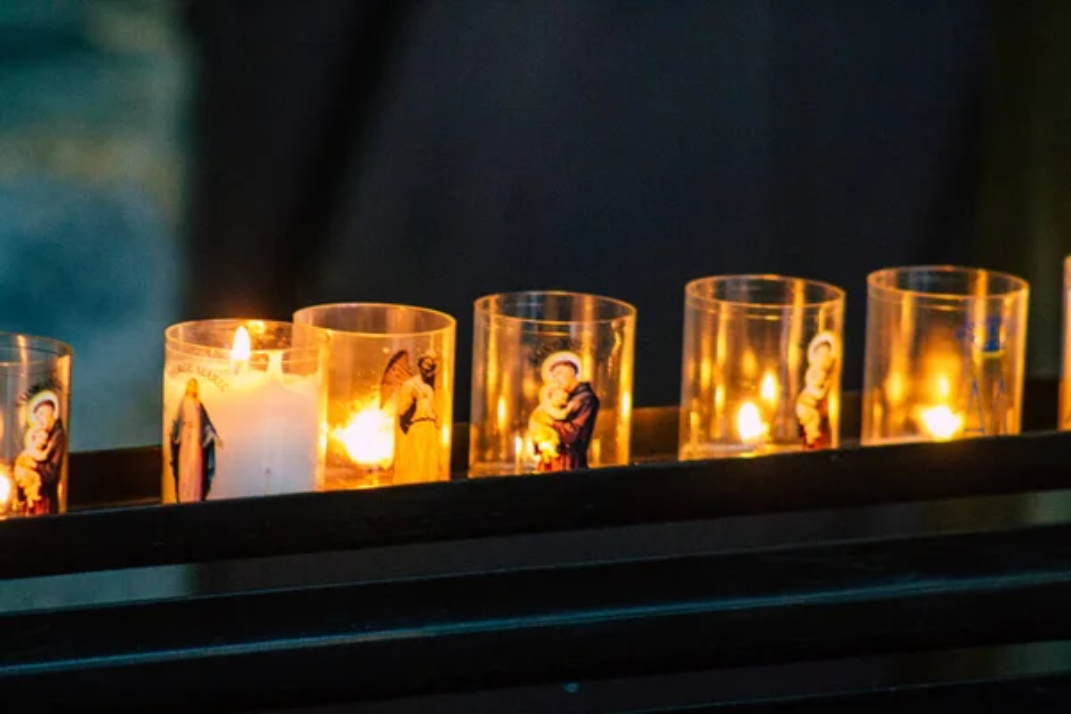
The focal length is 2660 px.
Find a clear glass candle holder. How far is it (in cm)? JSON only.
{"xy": [386, 393], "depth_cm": 94.0}
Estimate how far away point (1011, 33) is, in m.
1.26
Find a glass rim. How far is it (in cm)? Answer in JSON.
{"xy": [939, 295], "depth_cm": 101.2}
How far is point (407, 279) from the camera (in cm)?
119.8
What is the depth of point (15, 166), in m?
1.11
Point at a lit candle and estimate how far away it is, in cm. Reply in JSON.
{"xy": [240, 423], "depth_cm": 90.5}
